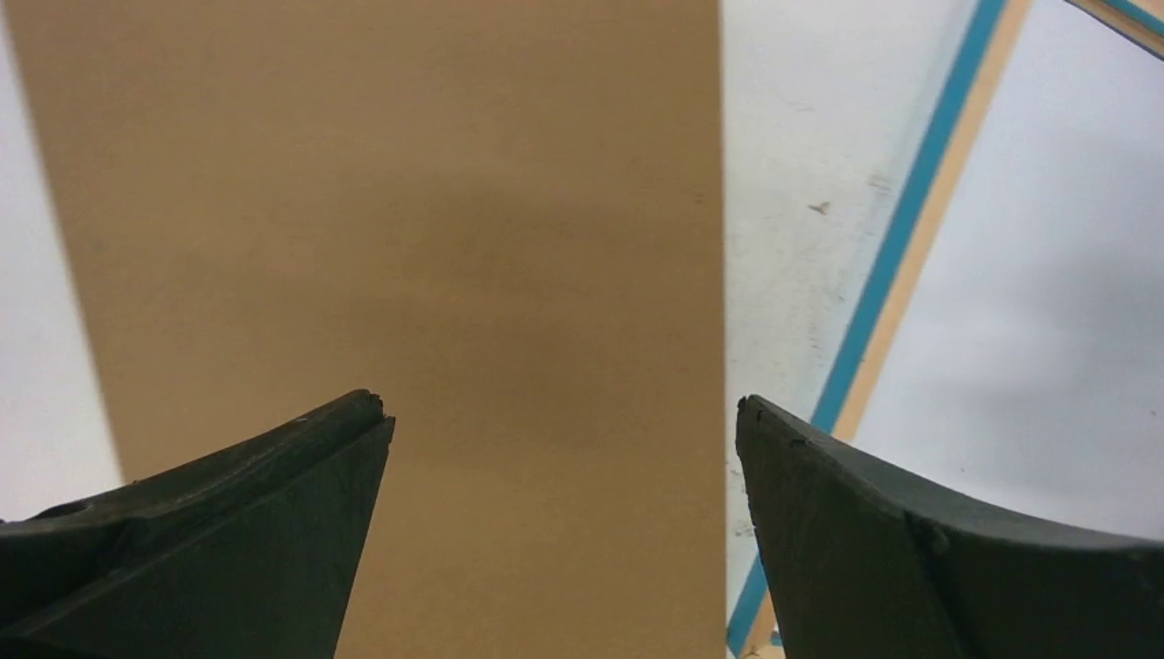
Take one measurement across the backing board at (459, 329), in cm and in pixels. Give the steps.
True size: about 30.8 cm
Edges: (87, 329), (722, 329)
Apparent size = 722 - 87 = 635 px
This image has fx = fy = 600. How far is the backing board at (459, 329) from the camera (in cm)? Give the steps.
Distance = focal length * true size / apparent size = 600 * 30.8 / 635 = 29.1 cm
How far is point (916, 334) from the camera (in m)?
0.35
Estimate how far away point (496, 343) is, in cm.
30.5
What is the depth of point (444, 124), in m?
0.28
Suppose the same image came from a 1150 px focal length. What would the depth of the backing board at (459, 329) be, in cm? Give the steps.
Distance = focal length * true size / apparent size = 1150 * 30.8 / 635 = 55.8 cm
